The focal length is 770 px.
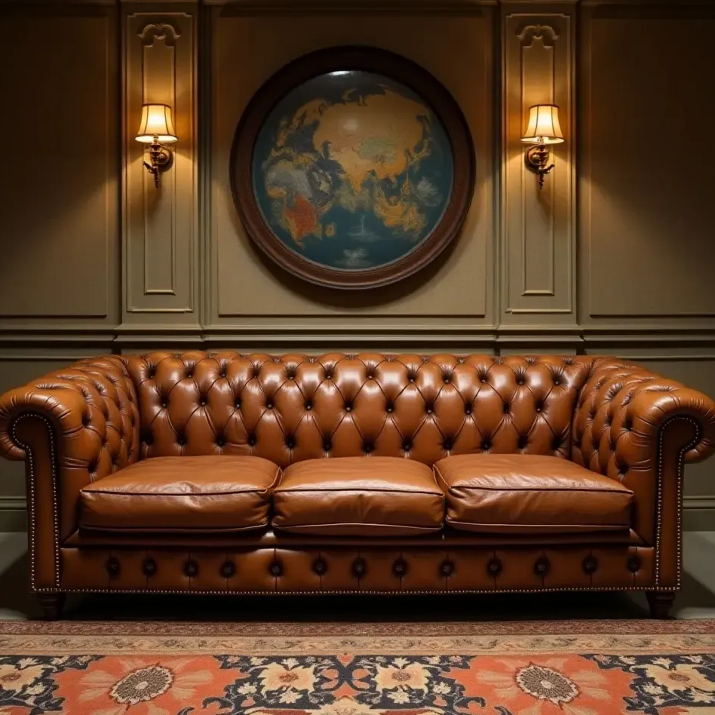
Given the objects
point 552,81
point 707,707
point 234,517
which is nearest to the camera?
point 707,707

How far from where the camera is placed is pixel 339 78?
3.35 metres

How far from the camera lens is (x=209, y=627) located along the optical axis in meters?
2.36

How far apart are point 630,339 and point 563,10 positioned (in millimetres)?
1476

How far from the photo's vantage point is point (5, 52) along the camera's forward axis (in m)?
3.39

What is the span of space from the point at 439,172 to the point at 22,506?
2394 mm

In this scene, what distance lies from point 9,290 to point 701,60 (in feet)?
10.7

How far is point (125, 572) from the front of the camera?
2.39m

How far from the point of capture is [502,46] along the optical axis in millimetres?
3334

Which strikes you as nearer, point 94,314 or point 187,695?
point 187,695

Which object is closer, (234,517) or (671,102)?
(234,517)

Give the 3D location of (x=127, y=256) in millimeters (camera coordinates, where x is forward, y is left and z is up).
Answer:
(3359, 1016, 444)

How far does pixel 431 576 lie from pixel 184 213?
6.24 ft

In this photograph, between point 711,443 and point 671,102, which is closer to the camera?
point 711,443

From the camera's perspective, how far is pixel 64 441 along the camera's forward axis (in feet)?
7.72

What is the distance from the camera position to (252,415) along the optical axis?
9.73 ft

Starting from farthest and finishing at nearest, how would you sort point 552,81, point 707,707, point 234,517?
point 552,81 > point 234,517 > point 707,707

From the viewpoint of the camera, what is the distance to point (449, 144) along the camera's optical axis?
337cm

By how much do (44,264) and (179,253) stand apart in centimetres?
62

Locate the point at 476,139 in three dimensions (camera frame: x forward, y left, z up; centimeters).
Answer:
(338, -53, 96)

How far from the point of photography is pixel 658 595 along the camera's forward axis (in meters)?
2.43

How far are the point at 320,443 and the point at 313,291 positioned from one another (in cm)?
77

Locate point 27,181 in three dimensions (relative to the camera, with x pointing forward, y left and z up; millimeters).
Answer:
(3400, 1475, 787)
